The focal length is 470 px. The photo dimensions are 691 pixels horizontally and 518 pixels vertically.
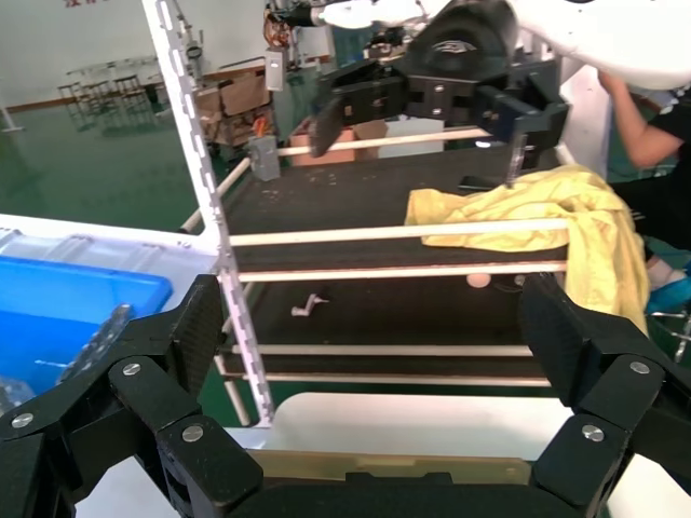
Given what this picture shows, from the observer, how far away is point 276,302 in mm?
1757

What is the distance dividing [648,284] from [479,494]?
1482 millimetres

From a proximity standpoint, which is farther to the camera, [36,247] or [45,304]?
[36,247]

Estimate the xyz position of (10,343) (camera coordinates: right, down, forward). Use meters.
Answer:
(-0.366, 0.093, 0.505)

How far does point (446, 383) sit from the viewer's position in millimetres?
1521

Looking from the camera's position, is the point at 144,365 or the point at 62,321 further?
the point at 62,321

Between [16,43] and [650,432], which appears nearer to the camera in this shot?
[650,432]

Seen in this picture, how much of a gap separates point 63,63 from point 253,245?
19.011 ft

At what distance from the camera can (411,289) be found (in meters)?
1.815

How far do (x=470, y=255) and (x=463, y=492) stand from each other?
124.1 centimetres

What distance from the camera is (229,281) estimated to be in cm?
67.1

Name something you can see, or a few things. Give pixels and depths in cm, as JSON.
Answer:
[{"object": "yellow cloth", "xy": [552, 210], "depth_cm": 118.7}]

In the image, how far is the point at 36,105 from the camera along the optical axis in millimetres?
5859

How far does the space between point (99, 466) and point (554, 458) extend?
0.091 m

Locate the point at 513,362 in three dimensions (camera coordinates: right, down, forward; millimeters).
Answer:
(550, 339, 1536)

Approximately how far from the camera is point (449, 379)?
149.2cm

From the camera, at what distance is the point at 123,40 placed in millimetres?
5537

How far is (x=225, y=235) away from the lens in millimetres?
676
